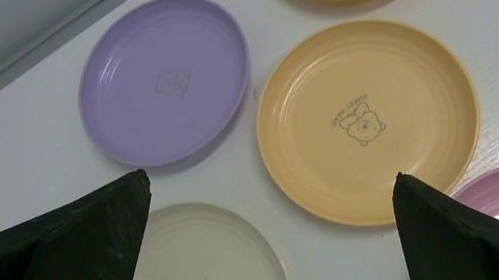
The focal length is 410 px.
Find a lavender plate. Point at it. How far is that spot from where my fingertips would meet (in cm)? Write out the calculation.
Where the fingertips would meet: pixel (273, 184), depth ≈ 14.9 cm
Lavender plate: pixel (164, 81), depth ≈ 45.4 cm
Forward = object depth − fingertip depth = 45.4 − 14.9 = 30.5 cm
Right of the fingertips ≈ -13.5 cm
Down from the fingertips ≈ -7.8 cm
Distance = √(forward² + right² + down²) = √(30.5² + (-13.5)² + (-7.8)²) = 34.3 cm
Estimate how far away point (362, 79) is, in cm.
40.3
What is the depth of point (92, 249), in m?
0.104
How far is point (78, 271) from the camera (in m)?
0.098
